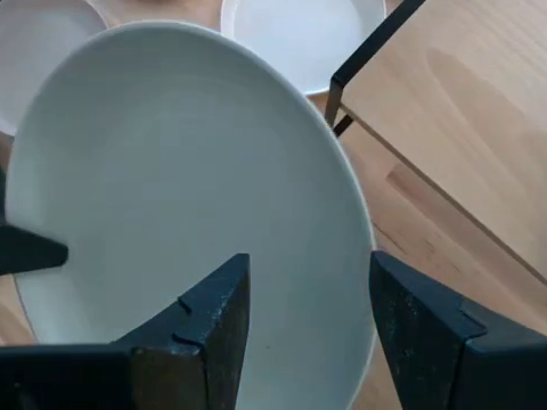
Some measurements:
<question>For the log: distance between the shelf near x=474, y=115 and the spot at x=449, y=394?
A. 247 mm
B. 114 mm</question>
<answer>A. 247 mm</answer>
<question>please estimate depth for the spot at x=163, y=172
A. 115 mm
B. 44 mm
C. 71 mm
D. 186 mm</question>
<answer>D. 186 mm</answer>
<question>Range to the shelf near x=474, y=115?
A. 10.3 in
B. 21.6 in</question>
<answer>A. 10.3 in</answer>
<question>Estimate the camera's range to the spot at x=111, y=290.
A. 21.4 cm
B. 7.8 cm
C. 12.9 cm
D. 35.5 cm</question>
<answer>A. 21.4 cm</answer>
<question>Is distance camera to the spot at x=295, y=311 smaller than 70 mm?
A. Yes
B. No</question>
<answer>B. No</answer>
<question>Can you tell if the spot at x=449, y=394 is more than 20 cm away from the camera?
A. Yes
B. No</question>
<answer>B. No</answer>
